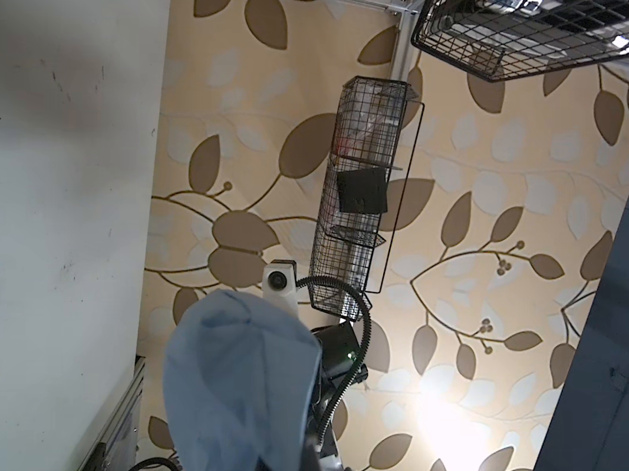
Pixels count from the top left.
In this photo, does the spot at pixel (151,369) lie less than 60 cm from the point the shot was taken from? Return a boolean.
false
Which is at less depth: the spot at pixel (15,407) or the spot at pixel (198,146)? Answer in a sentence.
Between the spot at pixel (15,407) and the spot at pixel (198,146), the one more in the foreground is the spot at pixel (15,407).
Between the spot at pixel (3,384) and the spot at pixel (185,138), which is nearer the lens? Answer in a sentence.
Between the spot at pixel (185,138) and the spot at pixel (3,384), the one that comes first in depth is the spot at pixel (3,384).
